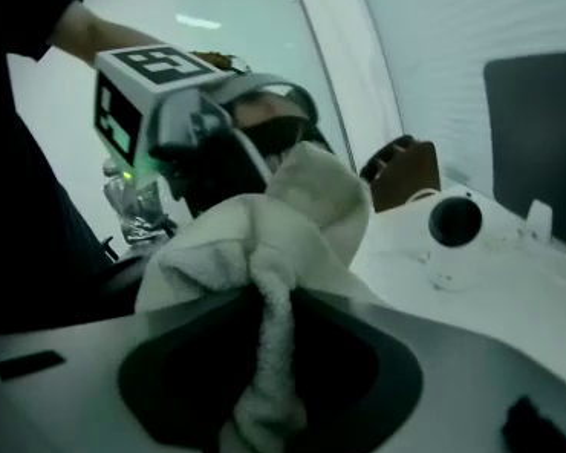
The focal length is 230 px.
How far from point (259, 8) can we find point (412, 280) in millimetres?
1719

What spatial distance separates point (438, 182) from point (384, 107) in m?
1.338

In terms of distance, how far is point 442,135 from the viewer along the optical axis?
45.3 cm

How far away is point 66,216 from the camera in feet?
0.597

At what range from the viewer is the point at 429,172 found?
1.379 ft

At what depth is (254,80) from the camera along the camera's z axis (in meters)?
0.128

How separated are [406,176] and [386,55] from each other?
15.31 inches

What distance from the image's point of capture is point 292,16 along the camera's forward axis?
1.133 meters

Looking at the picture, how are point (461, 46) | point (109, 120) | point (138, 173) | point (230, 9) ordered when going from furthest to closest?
point (230, 9) → point (461, 46) → point (138, 173) → point (109, 120)

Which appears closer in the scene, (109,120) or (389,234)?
(109,120)

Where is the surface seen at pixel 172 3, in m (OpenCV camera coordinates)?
(-0.758, -1.460, 0.997)

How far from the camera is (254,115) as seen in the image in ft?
0.397

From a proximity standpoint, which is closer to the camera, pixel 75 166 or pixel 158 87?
pixel 158 87

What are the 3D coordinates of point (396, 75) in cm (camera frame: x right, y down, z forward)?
(32.6, -40.3, 51.5)

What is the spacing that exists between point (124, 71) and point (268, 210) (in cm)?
10.7

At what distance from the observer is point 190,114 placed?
0.339 feet

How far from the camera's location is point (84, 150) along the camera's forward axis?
1.382 metres
